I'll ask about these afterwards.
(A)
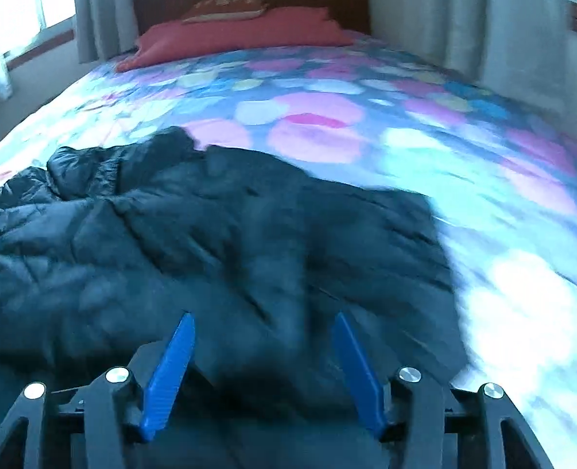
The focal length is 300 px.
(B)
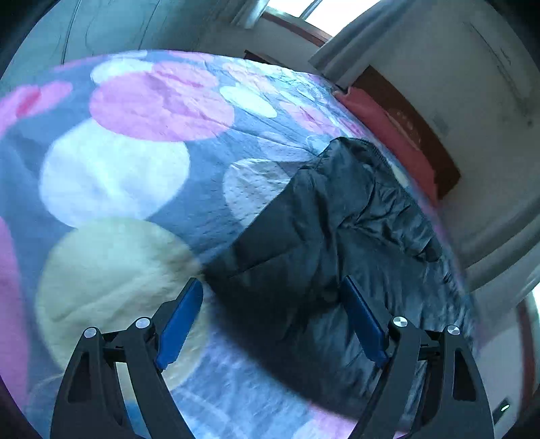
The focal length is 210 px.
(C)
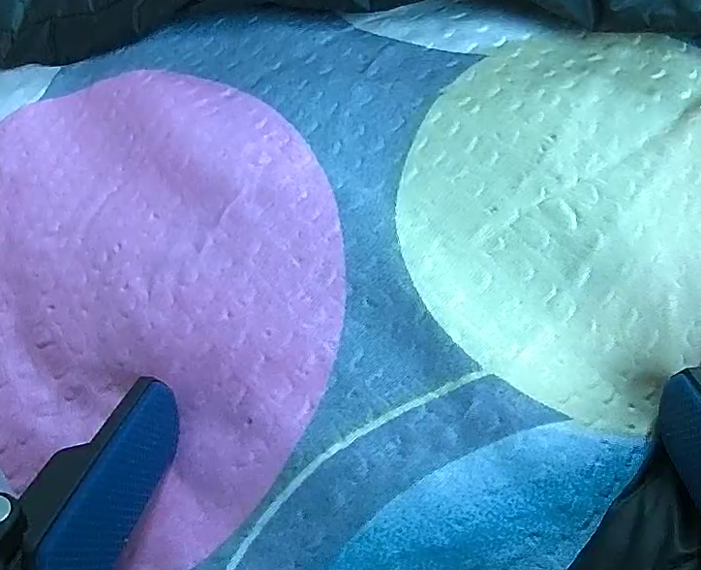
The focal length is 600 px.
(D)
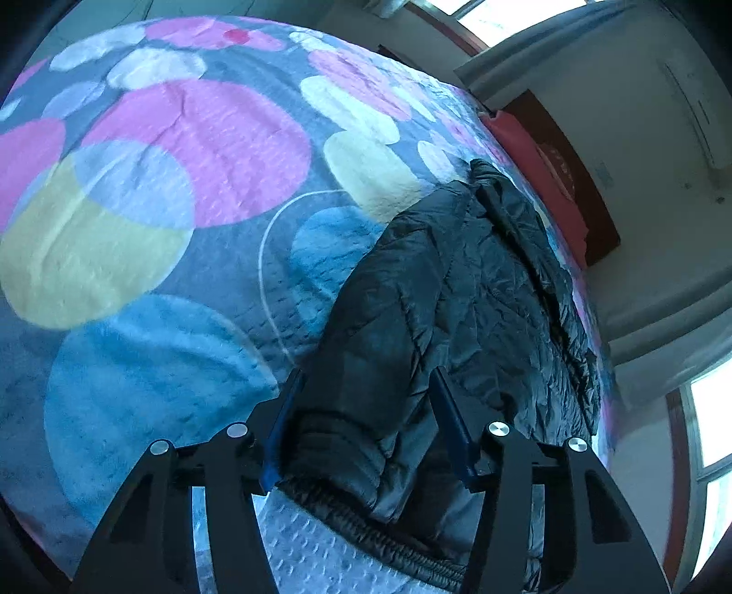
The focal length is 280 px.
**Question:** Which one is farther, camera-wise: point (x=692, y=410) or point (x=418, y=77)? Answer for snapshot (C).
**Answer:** That would be point (x=418, y=77).

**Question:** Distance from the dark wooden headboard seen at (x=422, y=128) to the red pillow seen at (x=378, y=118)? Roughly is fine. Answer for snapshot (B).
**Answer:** I get 58 cm.

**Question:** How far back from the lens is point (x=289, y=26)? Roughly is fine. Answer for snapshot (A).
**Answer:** Its depth is about 101 cm.

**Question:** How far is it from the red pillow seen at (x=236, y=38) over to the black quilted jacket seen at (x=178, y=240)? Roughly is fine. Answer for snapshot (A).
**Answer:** About 109 cm.

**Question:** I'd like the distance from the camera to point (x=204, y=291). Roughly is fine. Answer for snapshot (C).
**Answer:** That's 12 cm.

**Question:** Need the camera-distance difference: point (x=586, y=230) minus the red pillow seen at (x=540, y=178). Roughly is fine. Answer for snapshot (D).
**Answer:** 23 cm behind.

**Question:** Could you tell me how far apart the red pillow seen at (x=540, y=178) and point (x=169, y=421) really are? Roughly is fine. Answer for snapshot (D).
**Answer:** My estimate is 158 cm.

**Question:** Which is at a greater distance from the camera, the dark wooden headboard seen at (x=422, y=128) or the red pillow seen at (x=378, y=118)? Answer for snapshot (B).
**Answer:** The dark wooden headboard is more distant.

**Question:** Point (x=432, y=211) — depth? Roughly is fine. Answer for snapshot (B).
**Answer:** About 85 cm from the camera.

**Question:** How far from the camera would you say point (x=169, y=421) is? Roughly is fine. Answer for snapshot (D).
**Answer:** I'd say 7 cm.

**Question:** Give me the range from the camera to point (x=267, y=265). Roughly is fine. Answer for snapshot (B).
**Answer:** Its depth is about 12 cm.

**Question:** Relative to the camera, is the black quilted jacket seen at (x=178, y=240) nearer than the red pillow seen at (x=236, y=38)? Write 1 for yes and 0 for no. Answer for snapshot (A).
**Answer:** 1

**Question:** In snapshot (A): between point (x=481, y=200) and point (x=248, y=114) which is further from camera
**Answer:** Point (x=248, y=114) sits farther back.

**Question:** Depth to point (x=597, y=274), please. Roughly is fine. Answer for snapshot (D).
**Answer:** 142 cm, roughly.

